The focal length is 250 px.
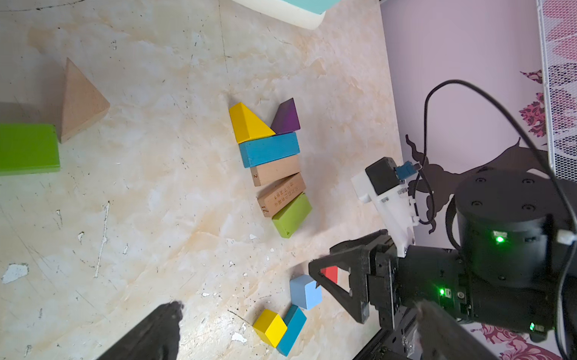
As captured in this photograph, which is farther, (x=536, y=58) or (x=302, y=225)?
(x=536, y=58)

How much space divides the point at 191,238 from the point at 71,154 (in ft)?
0.399

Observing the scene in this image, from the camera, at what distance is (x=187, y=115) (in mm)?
276

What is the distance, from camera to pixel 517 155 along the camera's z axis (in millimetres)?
535

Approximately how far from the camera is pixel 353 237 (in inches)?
18.18

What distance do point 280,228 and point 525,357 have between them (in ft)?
2.182

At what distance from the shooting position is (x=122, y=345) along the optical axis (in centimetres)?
7.4

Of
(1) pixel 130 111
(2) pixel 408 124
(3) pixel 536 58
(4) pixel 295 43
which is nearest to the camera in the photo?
(1) pixel 130 111

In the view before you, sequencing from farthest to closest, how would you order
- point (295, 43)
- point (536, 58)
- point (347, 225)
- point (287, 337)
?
1. point (536, 58)
2. point (347, 225)
3. point (295, 43)
4. point (287, 337)

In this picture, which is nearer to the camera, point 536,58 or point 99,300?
point 99,300

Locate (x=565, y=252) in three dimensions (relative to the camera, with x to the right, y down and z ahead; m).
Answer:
(0.180, 0.044, 0.161)

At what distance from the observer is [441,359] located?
81mm

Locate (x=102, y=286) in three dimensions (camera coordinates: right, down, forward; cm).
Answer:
(-15.4, 8.3, 21.4)

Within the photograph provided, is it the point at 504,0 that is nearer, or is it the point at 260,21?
the point at 260,21

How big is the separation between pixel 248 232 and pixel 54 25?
0.252 meters

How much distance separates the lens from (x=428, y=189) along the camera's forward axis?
2.162 feet

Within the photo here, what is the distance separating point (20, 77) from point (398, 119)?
72.3cm

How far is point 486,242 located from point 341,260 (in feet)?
0.410

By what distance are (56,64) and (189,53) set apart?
118 mm

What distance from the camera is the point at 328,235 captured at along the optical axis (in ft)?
1.365

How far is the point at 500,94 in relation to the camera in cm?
54.1

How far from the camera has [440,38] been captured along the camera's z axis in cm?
60.3

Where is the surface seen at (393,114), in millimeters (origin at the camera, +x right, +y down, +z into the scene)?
(265, -155, 629)
